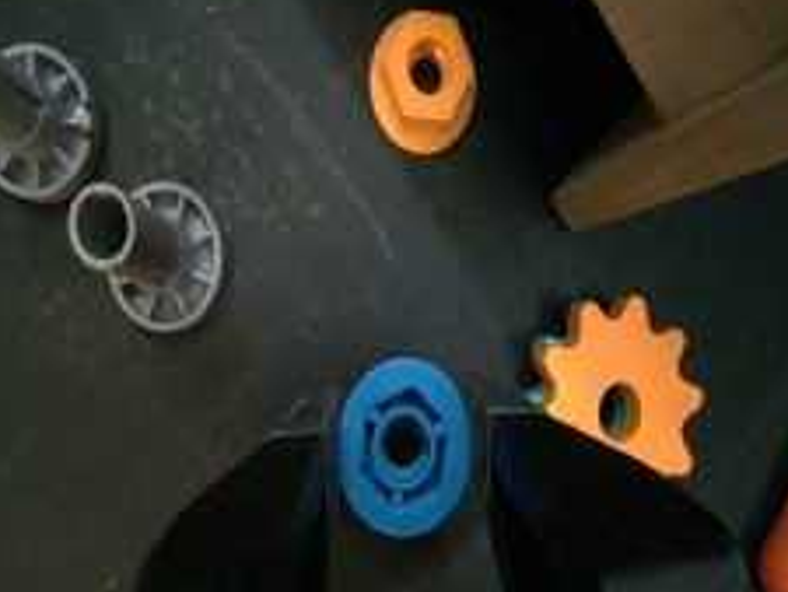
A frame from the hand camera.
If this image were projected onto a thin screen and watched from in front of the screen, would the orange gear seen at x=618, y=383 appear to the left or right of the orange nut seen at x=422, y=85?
Right
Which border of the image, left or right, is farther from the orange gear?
Left
